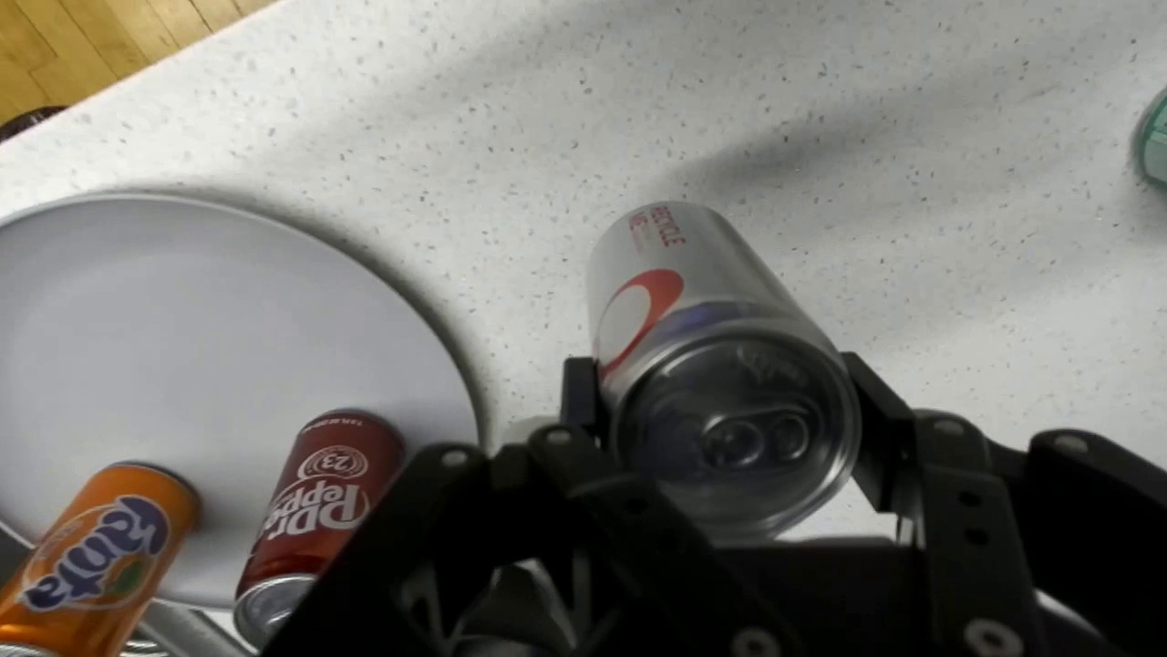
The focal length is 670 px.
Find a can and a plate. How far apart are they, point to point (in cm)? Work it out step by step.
Can: at (78, 591), depth ≈ 29.4 cm
Plate: at (201, 329), depth ≈ 32.0 cm
Offset in the image plane ≈ 12.1 cm
Depth offset = 32.0 − 29.4 = 2.6 cm
Straight-line distance = √(offset in the image plane² + depth offset²) = √(12.1² + 2.6²) = 12.4 cm
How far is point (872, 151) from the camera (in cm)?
30.1
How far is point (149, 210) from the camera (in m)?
0.283
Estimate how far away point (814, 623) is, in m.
0.081
